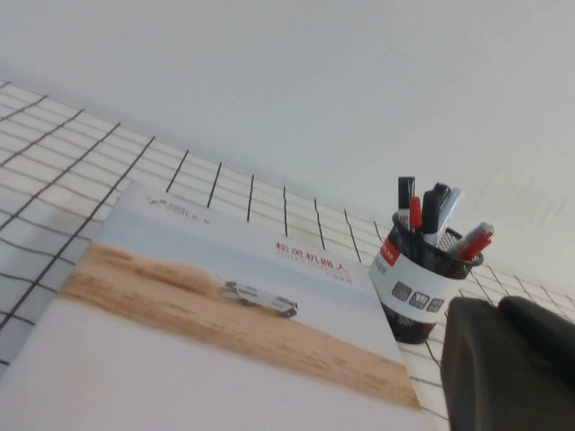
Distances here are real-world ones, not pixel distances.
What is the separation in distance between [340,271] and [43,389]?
0.876ft

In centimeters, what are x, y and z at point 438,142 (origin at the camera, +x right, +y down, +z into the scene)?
(21.9, -11.3, 76.3)

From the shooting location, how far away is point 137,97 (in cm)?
74.3

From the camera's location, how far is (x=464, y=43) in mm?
702

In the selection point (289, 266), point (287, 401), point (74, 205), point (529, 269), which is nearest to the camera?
point (287, 401)

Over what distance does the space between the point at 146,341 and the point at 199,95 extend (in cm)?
52.2

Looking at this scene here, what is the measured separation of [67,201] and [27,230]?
0.231 ft

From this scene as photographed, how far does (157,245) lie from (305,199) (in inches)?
16.36

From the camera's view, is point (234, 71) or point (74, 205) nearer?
point (74, 205)

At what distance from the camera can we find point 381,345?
0.367 metres

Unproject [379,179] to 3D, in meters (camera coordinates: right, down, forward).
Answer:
(0.142, -0.064, 0.788)

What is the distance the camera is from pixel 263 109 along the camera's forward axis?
747 millimetres

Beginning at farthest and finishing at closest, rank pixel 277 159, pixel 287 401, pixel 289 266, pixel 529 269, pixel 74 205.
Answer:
pixel 529 269 > pixel 277 159 > pixel 74 205 > pixel 289 266 > pixel 287 401

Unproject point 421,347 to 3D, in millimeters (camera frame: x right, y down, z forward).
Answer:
(132, 117, 514)

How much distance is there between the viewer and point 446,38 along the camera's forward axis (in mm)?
699

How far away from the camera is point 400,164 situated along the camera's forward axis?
2.554 ft

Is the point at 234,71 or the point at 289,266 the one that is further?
the point at 234,71

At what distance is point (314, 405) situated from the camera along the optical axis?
0.284 m

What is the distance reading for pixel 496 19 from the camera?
0.687 m

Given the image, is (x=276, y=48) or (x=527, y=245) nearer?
(x=276, y=48)

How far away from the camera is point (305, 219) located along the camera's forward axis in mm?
693

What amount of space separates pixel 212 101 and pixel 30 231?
366mm

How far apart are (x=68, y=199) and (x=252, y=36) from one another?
335mm
